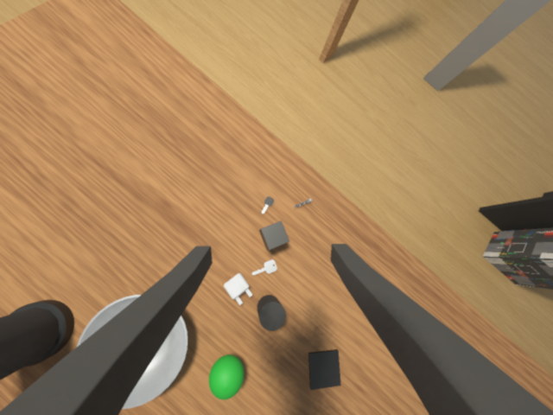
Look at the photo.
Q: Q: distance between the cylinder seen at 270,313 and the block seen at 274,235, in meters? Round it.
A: 0.13
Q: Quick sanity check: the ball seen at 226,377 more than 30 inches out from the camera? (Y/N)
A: N
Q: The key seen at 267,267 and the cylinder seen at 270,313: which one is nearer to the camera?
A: cylinder
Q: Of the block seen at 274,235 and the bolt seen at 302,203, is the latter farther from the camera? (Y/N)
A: Y
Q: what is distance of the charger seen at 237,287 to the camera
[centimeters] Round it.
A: 37
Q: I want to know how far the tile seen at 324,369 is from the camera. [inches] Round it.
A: 15
